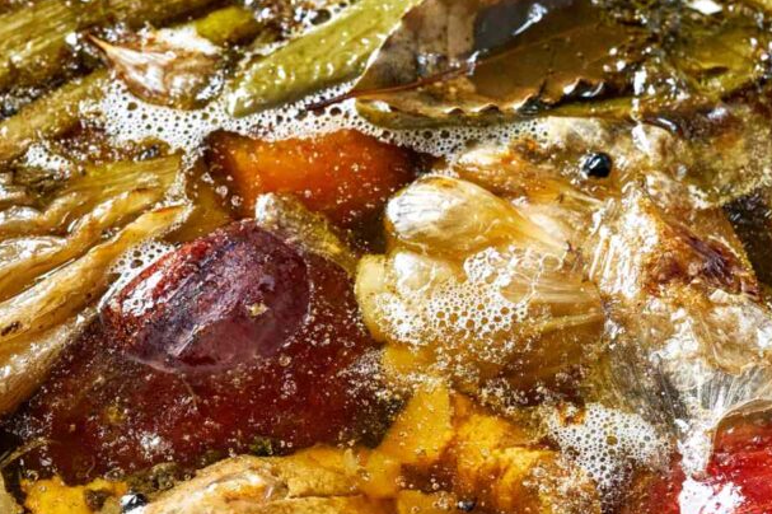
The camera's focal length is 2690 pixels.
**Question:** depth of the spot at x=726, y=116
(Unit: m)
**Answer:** Seen from the camera, the spot at x=726, y=116 lies at a depth of 0.594 meters.

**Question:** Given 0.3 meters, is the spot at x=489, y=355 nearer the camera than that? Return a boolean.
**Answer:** false

